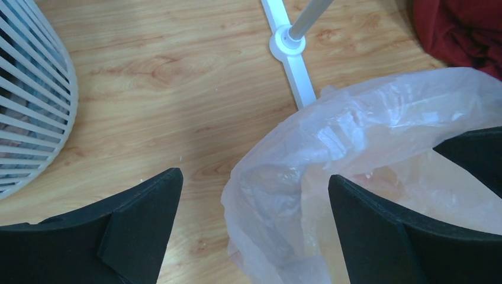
[request] Which way should the camera pan to bring the trash bag at 364,135 to the middle of the frame: left or right?
[reply] right
[request] Tapping the white slotted basket at 39,96 on its left edge sends it which way, away from the centre or toward the centre of the image?
[reply] toward the centre
